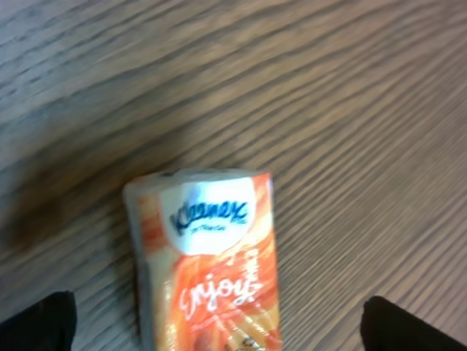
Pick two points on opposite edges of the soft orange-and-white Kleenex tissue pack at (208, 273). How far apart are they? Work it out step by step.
Real size ≈ 4.9 cm
Endpoints: (139, 278), (276, 269)
Size in pixels = √((276 − 139)² + (278 − 269)²) = 137 px
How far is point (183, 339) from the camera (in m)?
0.11
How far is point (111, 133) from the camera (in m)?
0.12
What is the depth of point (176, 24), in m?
0.13
